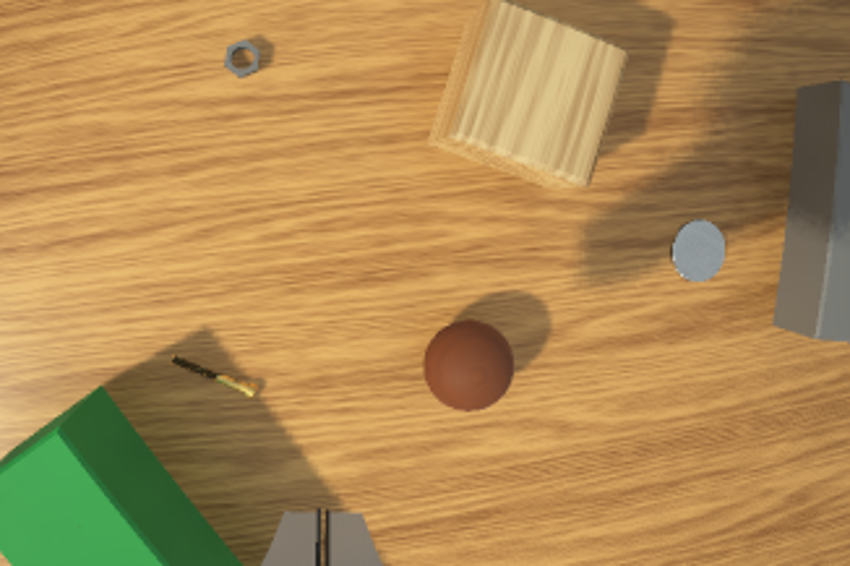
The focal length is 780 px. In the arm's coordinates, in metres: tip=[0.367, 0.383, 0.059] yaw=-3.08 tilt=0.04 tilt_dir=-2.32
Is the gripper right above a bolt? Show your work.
Bolt: at (217, 376)
Where the gripper would land: (316, 402)
Gap right in the image ≈ -0.030 m
Gap up in the image ≈ 0.009 m
Image right, in the arm's axes = (cos(yaw), sin(yaw)) = (cos(-3.08), sin(-3.08)) = (-0.998, -0.062)
Image up, in the arm's axes = (-sin(yaw), cos(yaw)) = (0.062, -0.998)
Move = gap right * image right + gap up * image up = -0.030 * (-0.998, -0.062) + 0.009 * (0.062, -0.998) = (0.030, -0.007) m
Goal = tip + move = (0.367, 0.383) + (0.030, -0.007) = (0.397, 0.376) m
Distance to move = sqrt(0.030^2 + (-0.007)^2) = 0.031 m
Lined up (within 0.02 m)? 0.031 >= 0.02, so no
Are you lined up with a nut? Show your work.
Nut: at (238, 48)
Where the gripper would land: (316, 402)
Gap right in the image ≈ -0.025 m
Gap up in the image ≈ 0.105 m
Image right, in the arm's axes = (cos(yaw), sin(yaw)) = (cos(-3.08), sin(-3.08)) = (-0.998, -0.062)
Image up, in the arm's axes = (-sin(yaw), cos(yaw)) = (0.062, -0.998)
Move = gap right * image right + gap up * image up = -0.025 * (-0.998, -0.062) + 0.105 * (0.062, -0.998) = (0.031, -0.103) m
Goal = tip + move = (0.367, 0.383) + (0.031, -0.103) = (0.398, 0.280) m
Distance to move = sqrt(0.031^2 + (-0.103)^2) = 0.108 m
Lined up (within 0.02 m)? 0.108 >= 0.02, so no
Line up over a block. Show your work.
Block: at (113, 551)
Where the gripper would land: (316, 402)
Gap right in the image ≈ -0.054 m
Gap up in the image ≈ -0.030 m
Image right, in the arm's axes = (cos(yaw), sin(yaw)) = (cos(-3.08), sin(-3.08)) = (-0.998, -0.062)
Image up, in the arm's axes = (-sin(yaw), cos(yaw)) = (0.062, -0.998)
Move = gap right * image right + gap up * image up = -0.054 * (-0.998, -0.062) + (-0.030) * (0.062, -0.998) = (0.052, 0.033) m
Goal = tip + move = (0.367, 0.383) + (0.052, 0.033) = (0.419, 0.416) m
Distance to move = sqrt(0.052^2 + 0.033^2) = 0.062 m
Lined up before the move (within 0.02 m)? 0.062 >= 0.02, so no
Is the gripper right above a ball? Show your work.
Ball: at (468, 366)
Where the gripper would land: (316, 402)
Gap right in the image ≈ 0.040 m
Gap up in the image ≈ 0.018 m
Image right, in the arm's axes = (cos(yaw), sin(yaw)) = (cos(-3.08), sin(-3.08)) = (-0.998, -0.062)
Image up, in the arm's axes = (-sin(yaw), cos(yaw)) = (0.062, -0.998)
Move = gap right * image right + gap up * image up = 0.040 * (-0.998, -0.062) + 0.018 * (0.062, -0.998) = (-0.039, -0.020) m
Goal = tip + move = (0.367, 0.383) + (-0.039, -0.020) = (0.328, 0.363) m
Distance to move = sqrt((-0.039)^2 + (-0.020)^2) = 0.044 m
Lined up (within 0.02 m)? 0.044 >= 0.02, so no
